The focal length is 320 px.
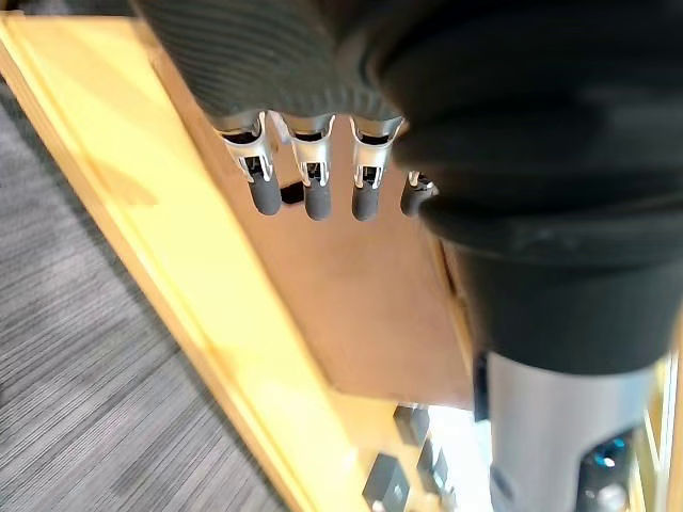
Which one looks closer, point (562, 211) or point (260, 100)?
point (562, 211)

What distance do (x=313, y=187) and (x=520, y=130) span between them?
13.7 cm

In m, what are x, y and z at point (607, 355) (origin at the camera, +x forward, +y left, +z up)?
(0.043, -0.035, -0.012)

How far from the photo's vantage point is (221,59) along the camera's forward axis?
7.2 cm

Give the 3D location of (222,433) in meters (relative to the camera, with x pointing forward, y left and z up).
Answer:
(0.593, 0.234, -0.311)

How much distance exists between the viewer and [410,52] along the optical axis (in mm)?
50

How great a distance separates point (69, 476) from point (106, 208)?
36.9cm

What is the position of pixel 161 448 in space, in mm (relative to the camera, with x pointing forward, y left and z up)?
(507, 296, -290)

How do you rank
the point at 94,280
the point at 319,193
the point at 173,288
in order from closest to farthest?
the point at 319,193 → the point at 173,288 → the point at 94,280

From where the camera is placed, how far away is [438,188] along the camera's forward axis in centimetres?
6.2

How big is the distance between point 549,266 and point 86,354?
0.566m

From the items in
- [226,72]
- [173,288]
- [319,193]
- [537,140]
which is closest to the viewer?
[537,140]

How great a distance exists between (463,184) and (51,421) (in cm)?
57.1

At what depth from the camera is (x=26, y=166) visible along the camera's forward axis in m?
0.401

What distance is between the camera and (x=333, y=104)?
0.087m

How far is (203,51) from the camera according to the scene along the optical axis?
0.069 m

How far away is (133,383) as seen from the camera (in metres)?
0.484

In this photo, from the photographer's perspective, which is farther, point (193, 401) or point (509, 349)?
point (193, 401)

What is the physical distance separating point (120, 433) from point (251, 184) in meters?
0.501

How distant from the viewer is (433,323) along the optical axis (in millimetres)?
381

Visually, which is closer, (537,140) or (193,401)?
(537,140)

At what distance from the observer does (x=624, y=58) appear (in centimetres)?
3.6

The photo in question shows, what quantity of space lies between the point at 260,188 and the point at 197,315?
0.276 meters
